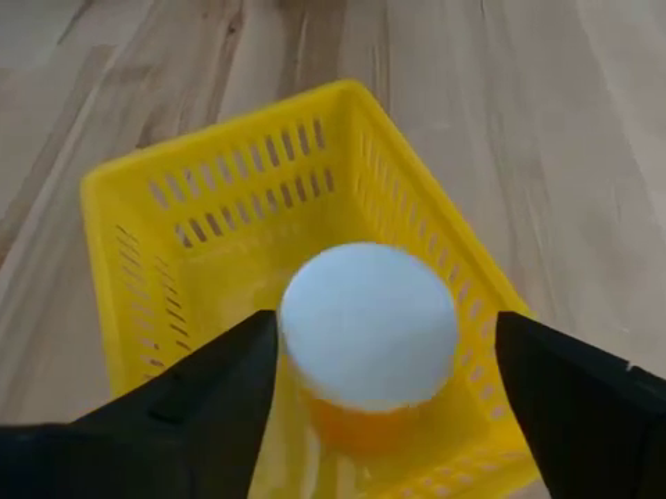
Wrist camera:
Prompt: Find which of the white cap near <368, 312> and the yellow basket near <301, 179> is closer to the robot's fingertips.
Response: Closer one's the white cap.

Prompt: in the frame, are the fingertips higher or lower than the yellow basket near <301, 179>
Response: In the frame, the fingertips appear lower than the yellow basket near <301, 179>.

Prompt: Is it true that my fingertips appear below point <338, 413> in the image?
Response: No.

